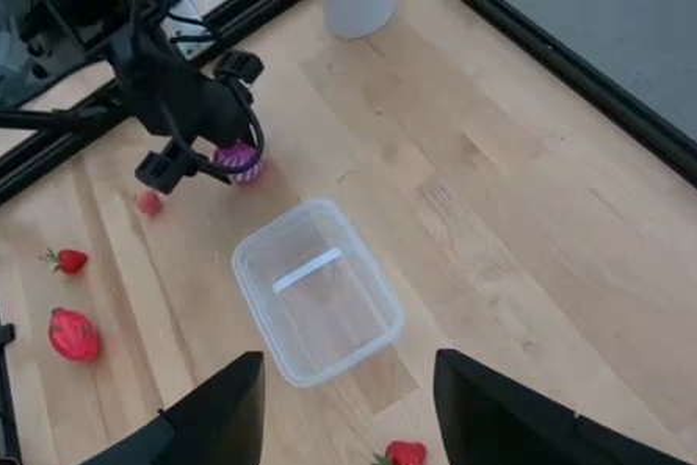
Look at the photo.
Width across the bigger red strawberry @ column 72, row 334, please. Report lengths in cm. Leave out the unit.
5.2
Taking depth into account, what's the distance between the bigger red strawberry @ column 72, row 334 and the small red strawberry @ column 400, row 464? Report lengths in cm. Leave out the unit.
38.2
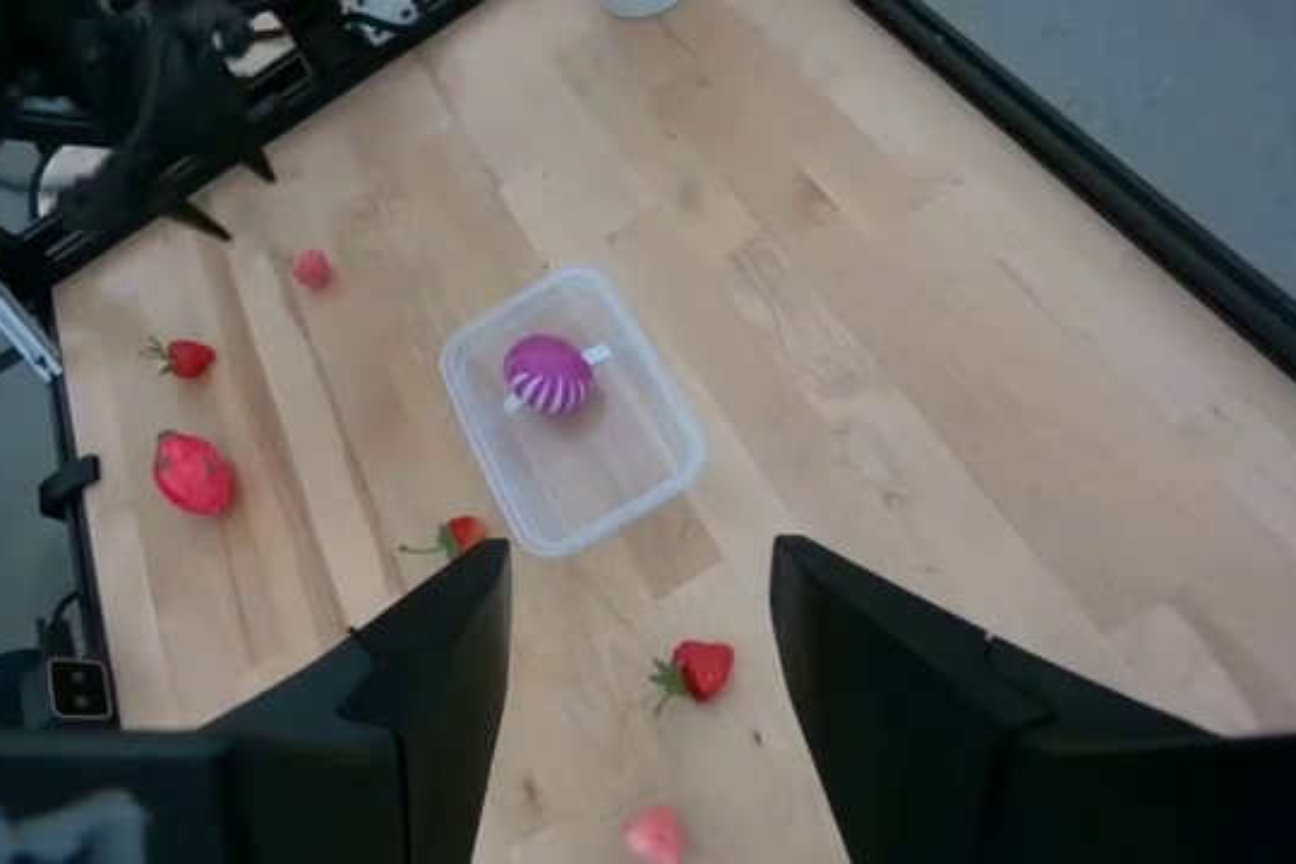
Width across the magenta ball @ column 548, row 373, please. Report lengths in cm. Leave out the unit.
5.5
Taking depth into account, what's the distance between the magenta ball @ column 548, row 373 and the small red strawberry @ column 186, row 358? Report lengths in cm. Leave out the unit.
33.1
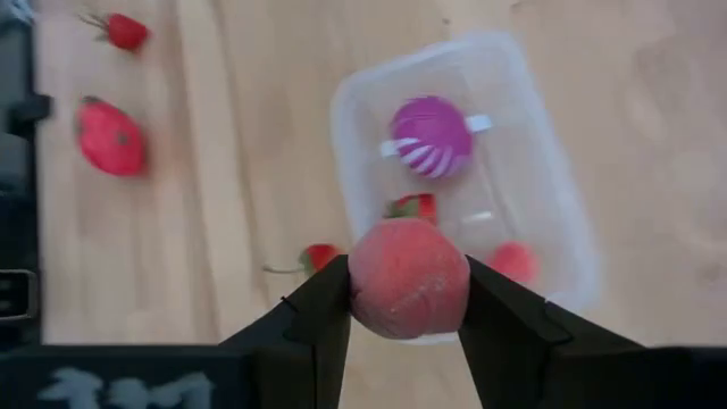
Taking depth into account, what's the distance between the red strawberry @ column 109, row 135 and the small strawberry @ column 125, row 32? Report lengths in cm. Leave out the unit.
11.7
